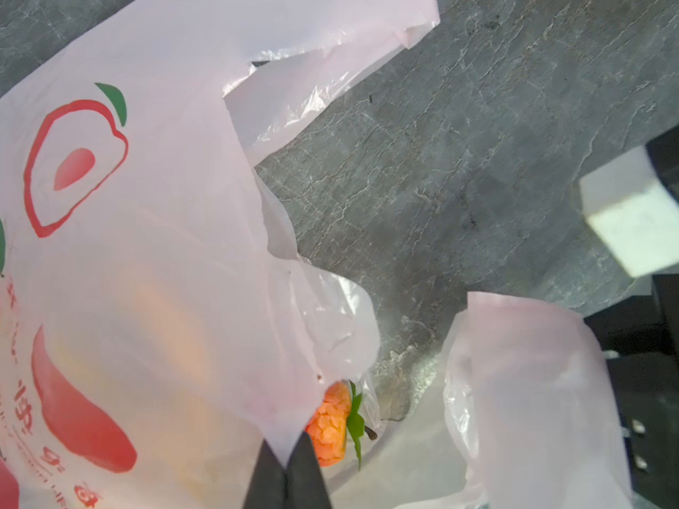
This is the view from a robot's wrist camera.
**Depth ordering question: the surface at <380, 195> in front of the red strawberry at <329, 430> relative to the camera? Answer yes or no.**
No.

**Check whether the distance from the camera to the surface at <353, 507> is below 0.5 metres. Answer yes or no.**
Yes.

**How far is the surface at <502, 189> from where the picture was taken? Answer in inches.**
11.7 inches.

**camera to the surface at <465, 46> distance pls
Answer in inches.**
11.7 inches.

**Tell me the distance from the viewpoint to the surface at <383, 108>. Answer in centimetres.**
28.0 centimetres.

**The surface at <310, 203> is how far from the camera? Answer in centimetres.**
26.4 centimetres.

